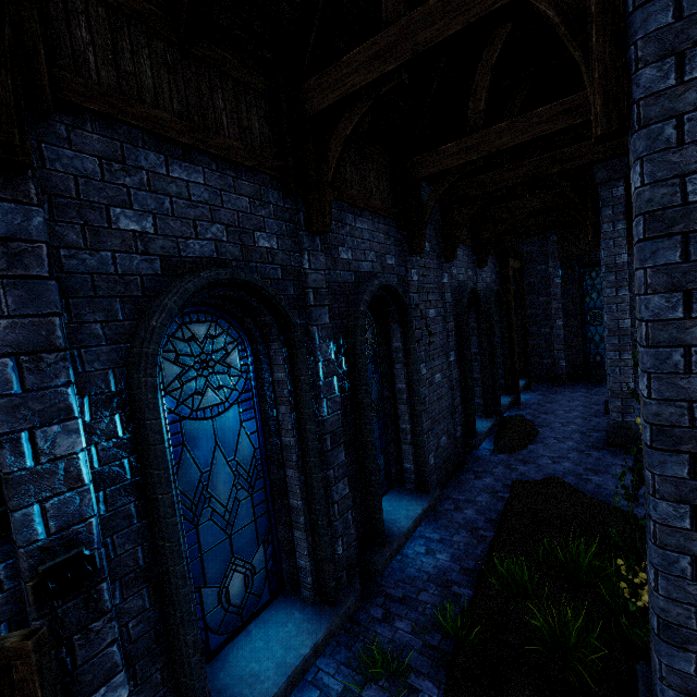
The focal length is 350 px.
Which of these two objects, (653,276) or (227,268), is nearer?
(653,276)

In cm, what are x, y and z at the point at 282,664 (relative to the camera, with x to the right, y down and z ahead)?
(-69, 332, 365)

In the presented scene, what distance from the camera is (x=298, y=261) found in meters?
4.46

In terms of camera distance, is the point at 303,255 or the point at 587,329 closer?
the point at 303,255

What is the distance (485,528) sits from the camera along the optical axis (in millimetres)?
6484

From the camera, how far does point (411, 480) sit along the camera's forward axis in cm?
677

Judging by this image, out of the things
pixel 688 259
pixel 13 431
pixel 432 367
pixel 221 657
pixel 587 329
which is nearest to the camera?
pixel 13 431

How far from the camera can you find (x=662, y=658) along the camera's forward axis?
9.25ft

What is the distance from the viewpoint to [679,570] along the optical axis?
2670 mm

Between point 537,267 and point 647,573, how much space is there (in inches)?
634

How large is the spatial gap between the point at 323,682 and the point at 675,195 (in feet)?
19.0

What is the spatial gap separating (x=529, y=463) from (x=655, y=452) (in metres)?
6.93

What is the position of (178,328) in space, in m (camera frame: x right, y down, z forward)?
(-1.74, -0.21, 3.55)

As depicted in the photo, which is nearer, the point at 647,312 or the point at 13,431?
the point at 13,431

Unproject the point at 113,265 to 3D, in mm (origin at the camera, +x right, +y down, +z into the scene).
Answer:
(-1849, -656, 2746)

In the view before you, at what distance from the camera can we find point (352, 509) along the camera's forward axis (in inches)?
199

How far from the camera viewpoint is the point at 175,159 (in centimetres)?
319

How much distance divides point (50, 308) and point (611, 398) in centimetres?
1137

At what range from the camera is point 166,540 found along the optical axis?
2766 millimetres

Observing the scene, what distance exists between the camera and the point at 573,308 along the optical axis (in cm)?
1620

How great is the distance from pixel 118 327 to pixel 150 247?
2.43 feet

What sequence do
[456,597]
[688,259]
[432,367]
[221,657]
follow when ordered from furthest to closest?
1. [432,367]
2. [456,597]
3. [221,657]
4. [688,259]

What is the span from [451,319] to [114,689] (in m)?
8.24
